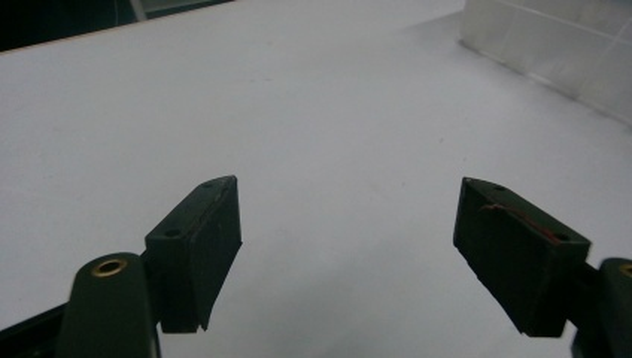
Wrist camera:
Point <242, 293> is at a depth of 15.6 centimetres.
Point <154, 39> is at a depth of 33.4 centimetres.
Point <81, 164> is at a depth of 21.3 centimetres.
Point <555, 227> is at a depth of 7.1 centimetres.
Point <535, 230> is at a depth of 7.1 centimetres.
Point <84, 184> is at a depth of 20.1 centimetres.
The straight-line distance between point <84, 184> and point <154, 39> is 20.0 centimetres.
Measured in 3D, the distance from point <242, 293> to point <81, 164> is 14.8 centimetres.
